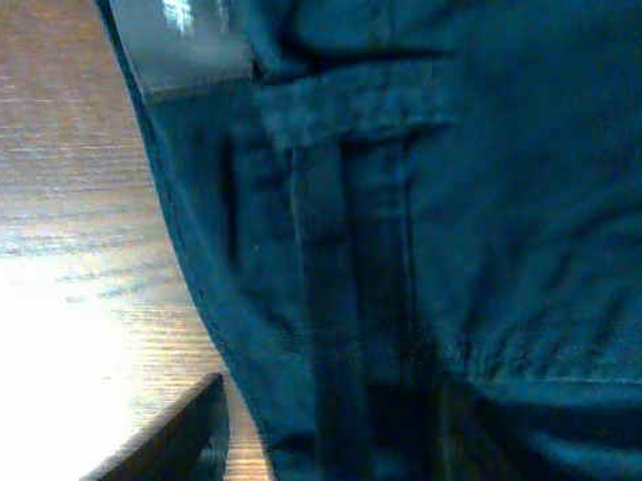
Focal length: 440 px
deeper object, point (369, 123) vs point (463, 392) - point (369, 123)
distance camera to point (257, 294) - 0.131 meters
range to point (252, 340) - 0.135 meters
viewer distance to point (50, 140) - 0.122 meters
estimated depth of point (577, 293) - 0.140 meters
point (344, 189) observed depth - 0.125 meters
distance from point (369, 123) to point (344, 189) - 0.020 meters
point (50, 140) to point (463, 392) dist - 0.123 meters
